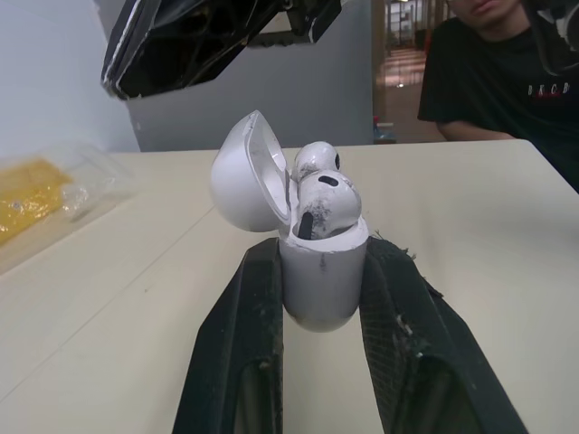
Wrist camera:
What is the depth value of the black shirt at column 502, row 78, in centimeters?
82.5
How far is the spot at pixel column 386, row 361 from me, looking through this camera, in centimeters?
6.6
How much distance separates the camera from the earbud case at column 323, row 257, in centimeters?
7.4
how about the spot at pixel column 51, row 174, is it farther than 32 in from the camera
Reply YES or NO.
NO
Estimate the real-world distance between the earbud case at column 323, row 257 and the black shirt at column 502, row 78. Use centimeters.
96.3
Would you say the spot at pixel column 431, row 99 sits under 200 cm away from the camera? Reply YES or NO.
YES
